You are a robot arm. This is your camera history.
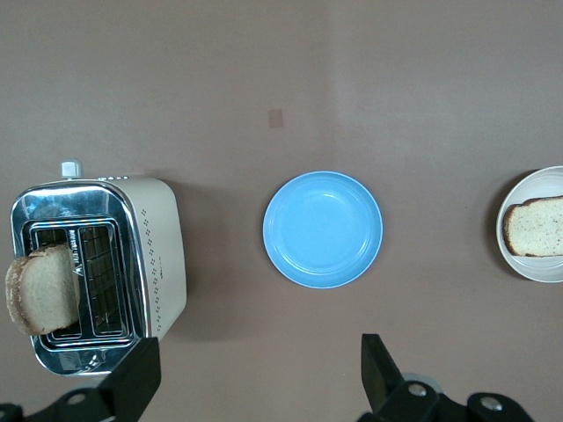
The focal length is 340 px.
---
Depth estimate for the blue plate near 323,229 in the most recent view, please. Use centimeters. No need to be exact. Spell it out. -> Fifty-eight centimetres.
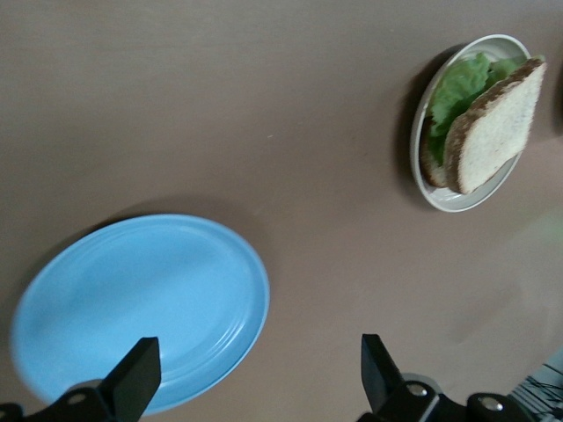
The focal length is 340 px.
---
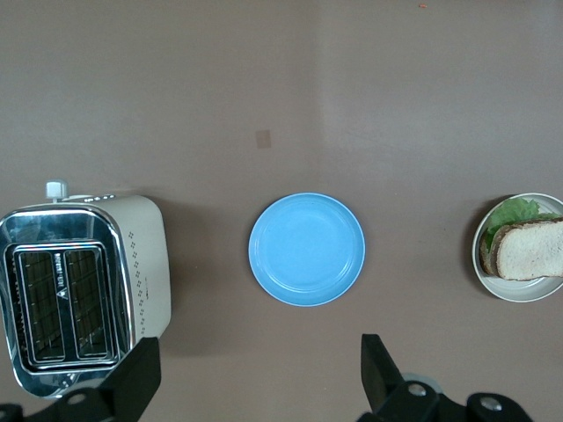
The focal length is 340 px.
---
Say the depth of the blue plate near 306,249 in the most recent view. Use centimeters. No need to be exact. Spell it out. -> Sixty centimetres.
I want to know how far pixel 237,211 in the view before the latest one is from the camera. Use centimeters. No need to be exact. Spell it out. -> Thirty-one centimetres.
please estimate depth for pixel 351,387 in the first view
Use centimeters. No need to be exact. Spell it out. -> Sixty-three centimetres.
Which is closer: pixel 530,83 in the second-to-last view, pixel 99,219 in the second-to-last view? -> Pixel 99,219 in the second-to-last view.
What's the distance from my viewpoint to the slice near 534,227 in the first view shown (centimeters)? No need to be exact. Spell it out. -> Fifty-seven centimetres.
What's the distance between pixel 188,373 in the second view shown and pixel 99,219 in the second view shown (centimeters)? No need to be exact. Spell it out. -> Eighteen centimetres.
